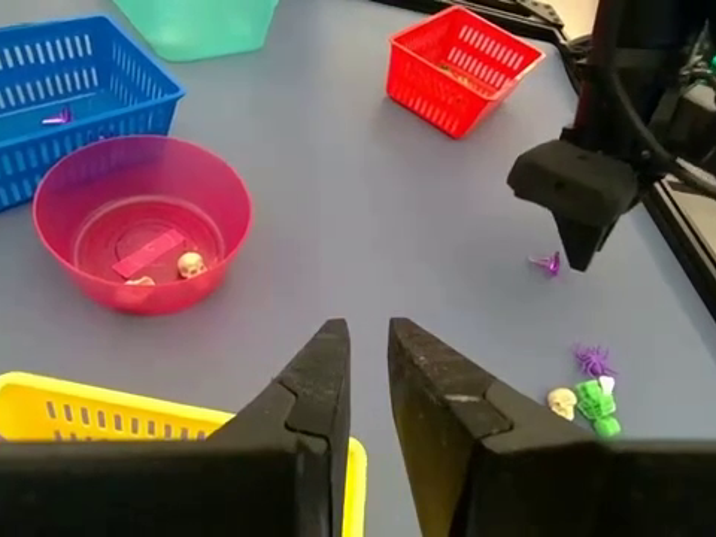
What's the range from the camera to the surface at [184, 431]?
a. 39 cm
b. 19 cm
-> b. 19 cm
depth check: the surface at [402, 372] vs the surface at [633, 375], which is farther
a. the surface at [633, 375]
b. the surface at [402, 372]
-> a. the surface at [633, 375]
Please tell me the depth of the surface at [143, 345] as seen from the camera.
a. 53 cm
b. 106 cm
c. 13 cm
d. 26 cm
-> d. 26 cm
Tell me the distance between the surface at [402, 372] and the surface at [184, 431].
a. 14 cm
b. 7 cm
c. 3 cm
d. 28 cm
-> a. 14 cm
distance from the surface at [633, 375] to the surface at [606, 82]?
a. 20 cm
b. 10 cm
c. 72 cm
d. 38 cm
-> a. 20 cm
